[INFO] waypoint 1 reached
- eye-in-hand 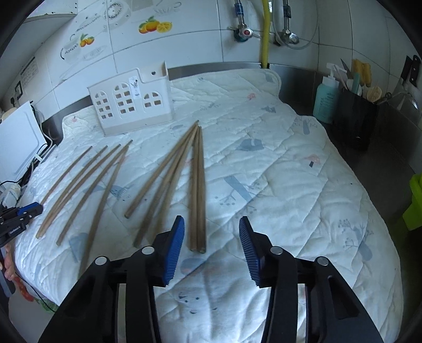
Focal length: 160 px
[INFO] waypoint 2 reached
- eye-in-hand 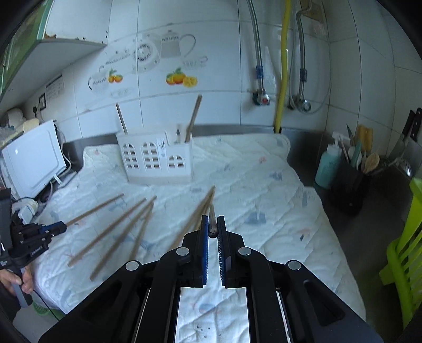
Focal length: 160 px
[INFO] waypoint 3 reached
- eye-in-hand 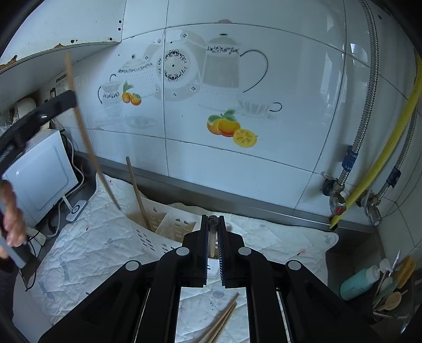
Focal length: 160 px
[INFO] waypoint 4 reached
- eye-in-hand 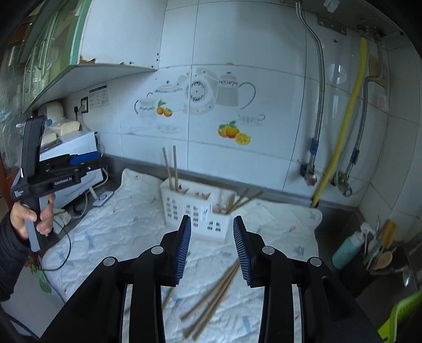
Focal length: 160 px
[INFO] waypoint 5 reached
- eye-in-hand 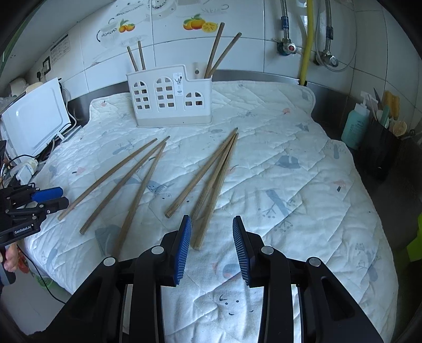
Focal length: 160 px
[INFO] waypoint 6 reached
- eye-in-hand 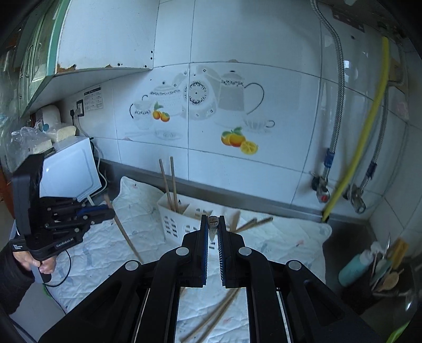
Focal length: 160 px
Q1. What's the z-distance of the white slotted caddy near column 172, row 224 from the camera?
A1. About 382 millimetres

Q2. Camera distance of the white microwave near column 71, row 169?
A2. About 458 millimetres

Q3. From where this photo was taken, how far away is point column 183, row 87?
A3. About 386 millimetres

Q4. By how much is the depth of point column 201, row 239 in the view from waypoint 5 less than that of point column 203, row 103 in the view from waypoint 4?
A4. 294 millimetres

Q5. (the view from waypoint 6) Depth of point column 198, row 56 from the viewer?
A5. About 329 millimetres

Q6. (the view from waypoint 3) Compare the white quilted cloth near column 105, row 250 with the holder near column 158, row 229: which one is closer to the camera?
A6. The holder

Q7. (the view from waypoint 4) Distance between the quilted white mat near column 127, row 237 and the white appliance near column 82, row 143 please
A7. About 435 millimetres

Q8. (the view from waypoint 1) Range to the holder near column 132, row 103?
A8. About 294 millimetres

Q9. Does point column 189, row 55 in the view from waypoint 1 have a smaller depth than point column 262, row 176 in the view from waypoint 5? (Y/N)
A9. N

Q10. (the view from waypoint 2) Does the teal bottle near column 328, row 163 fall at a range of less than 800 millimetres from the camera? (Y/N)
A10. Y

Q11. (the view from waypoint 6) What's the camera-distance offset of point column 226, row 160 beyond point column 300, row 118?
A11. About 123 millimetres

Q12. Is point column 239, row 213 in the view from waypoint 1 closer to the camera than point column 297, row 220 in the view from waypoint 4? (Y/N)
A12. Y

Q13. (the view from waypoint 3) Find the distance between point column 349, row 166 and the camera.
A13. About 213 millimetres

